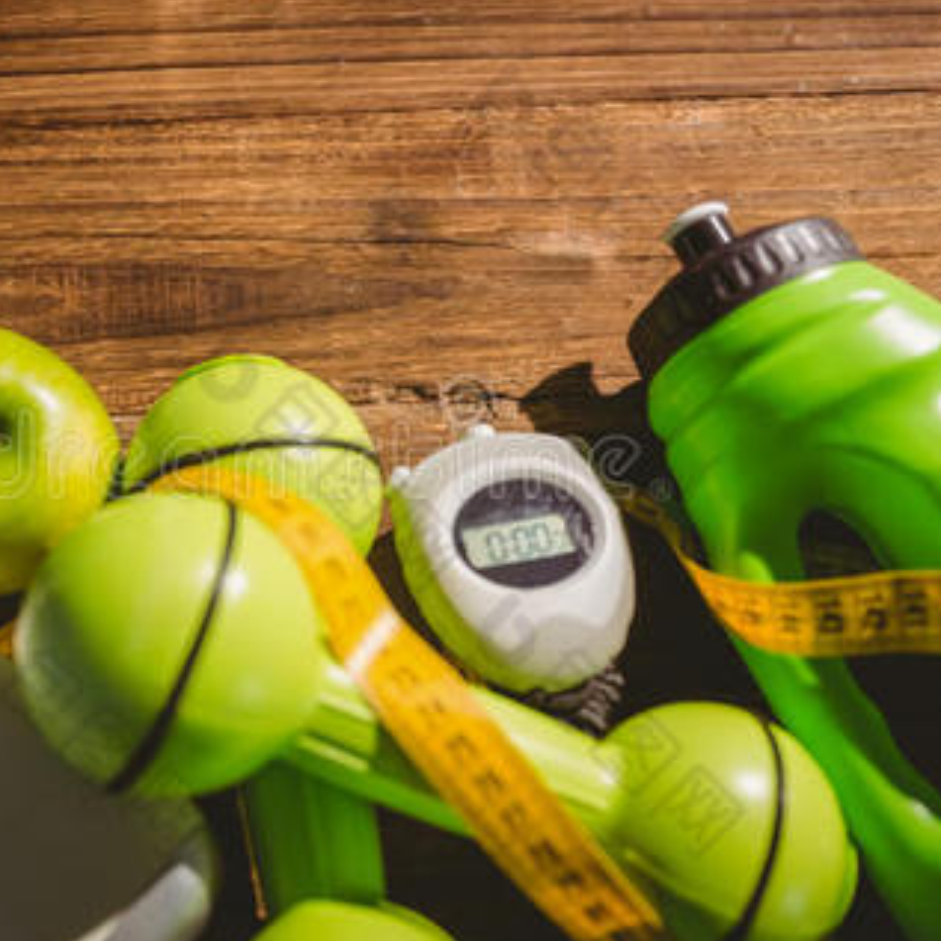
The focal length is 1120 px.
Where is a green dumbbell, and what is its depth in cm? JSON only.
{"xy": [262, 690], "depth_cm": 24.9}
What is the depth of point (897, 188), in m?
0.41
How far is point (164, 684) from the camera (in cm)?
24.2
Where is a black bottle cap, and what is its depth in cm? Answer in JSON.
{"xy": [728, 274], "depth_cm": 30.7}
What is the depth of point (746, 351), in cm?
30.2
